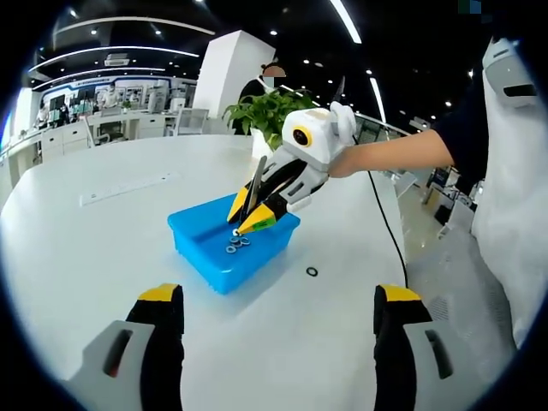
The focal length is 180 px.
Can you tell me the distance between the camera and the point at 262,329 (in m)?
0.164

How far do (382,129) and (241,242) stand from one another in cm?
566.8

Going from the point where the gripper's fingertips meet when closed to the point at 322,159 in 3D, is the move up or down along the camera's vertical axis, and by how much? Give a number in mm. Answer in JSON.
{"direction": "up", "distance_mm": 114}

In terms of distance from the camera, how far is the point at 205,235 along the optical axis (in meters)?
0.273

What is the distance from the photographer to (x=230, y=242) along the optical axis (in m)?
0.270

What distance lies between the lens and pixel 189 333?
0.135 meters

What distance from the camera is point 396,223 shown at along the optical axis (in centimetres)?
52.8

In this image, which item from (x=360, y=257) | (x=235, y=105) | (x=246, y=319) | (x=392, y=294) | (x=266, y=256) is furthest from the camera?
(x=235, y=105)

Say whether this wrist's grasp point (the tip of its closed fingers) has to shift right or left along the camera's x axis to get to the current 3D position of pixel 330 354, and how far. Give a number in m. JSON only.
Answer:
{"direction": "right", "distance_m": 0.057}

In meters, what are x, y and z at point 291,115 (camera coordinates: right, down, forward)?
(0.017, -0.109, 0.196)

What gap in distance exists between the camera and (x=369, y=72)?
2.731 m

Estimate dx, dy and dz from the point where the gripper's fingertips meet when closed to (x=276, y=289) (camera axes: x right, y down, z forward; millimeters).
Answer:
(-4, 51, 104)

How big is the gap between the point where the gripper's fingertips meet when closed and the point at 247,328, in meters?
0.093

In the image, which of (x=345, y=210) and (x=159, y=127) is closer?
(x=345, y=210)

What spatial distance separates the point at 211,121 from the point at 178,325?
10.964 feet

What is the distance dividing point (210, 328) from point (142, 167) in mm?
505

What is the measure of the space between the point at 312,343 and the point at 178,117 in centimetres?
262.3

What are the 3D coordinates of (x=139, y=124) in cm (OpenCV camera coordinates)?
(-186.0, -110.1, 171.8)

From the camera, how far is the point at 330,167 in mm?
238

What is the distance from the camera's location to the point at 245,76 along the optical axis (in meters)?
2.738

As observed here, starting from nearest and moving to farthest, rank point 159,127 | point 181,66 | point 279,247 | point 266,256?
point 266,256 → point 279,247 → point 159,127 → point 181,66

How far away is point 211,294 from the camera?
7.35 inches

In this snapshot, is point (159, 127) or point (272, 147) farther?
point (159, 127)

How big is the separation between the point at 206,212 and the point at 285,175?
134 millimetres

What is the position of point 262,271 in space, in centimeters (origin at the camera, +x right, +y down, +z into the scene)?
(-2.1, 9.2, 24.2)

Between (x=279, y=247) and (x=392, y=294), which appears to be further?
(x=279, y=247)

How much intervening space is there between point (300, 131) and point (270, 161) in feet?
0.234
